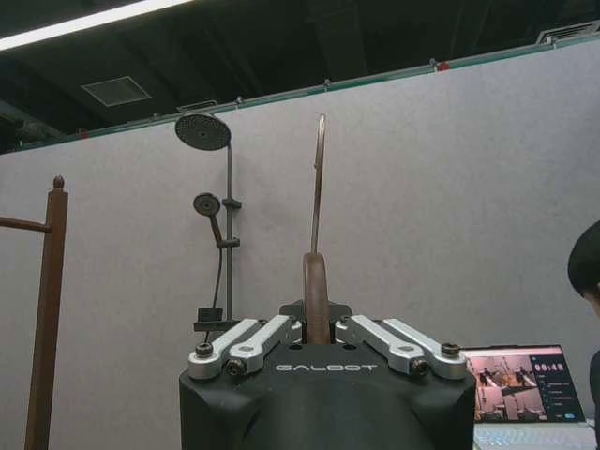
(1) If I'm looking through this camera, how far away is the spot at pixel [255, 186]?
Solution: 1.79 m
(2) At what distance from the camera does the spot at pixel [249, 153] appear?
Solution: 1.84 m
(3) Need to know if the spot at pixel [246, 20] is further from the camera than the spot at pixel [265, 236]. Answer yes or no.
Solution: Yes
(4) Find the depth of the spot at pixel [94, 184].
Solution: 2.04 m
